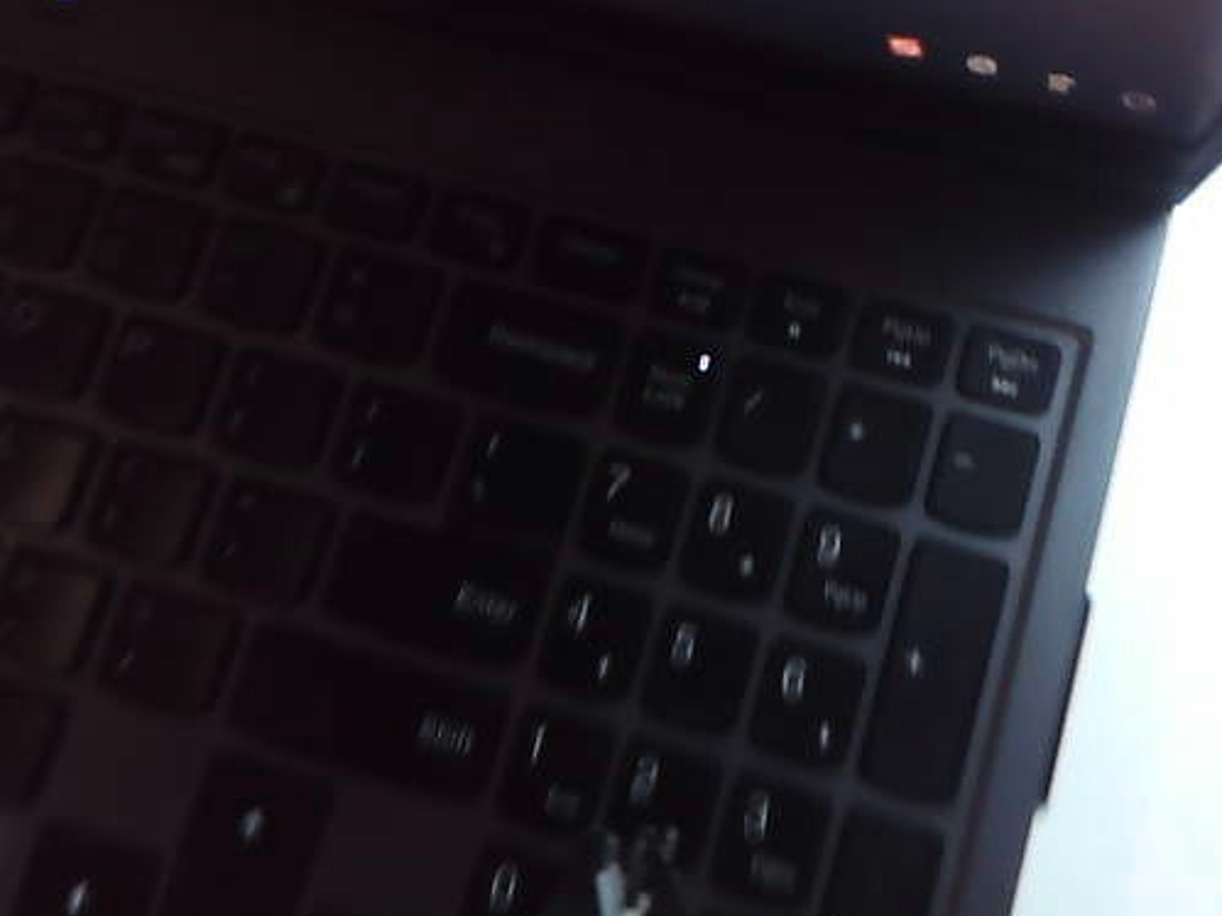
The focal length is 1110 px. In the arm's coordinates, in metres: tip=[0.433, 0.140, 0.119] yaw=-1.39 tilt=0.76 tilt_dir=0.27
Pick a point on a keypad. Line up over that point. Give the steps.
Keypad: at (730, 652)
Going straight down, the gripper lands at: (696, 757)
Offset right in the picture: about 0.004 m
Offset up in the picture: about 0.013 m
Picture right, in the arm's axes = (cos(yaw), sin(yaw)) = (cos(-1.39), sin(-1.39)) = (0.180, -0.984)
Picture up, in the arm's axes = (-sin(yaw), cos(yaw)) = (0.984, 0.180)
Move = offset right * picture right + offset up * picture up = 0.004 * (0.180, -0.984) + 0.013 * (0.984, 0.180) = (0.014, -0.002) m
New position = tip + move = (0.433, 0.140) + (0.014, -0.002) = (0.447, 0.138) m
Distance to move = sqrt(0.014^2 + (-0.002)^2) = 0.014 m
Lined up before moving (within 0.02 m)? 0.014 < 0.02, so yes
